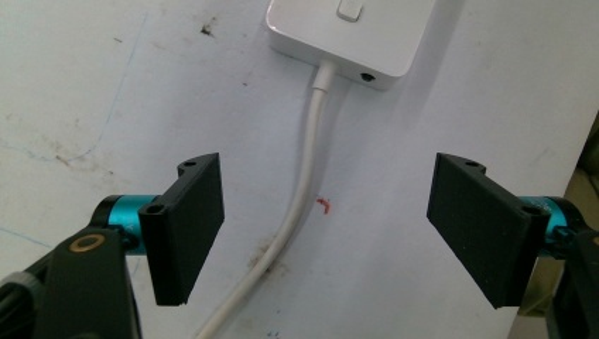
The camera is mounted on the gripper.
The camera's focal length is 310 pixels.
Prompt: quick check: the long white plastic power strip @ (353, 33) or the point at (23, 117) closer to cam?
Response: long white plastic power strip @ (353, 33)

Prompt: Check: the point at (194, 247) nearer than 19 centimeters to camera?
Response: Yes.

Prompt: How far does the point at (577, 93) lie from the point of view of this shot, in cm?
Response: 20.0

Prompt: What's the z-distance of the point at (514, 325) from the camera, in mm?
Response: 200

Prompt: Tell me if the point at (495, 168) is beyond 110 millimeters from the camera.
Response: Yes.

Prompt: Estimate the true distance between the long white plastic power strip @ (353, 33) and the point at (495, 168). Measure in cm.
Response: 12.7

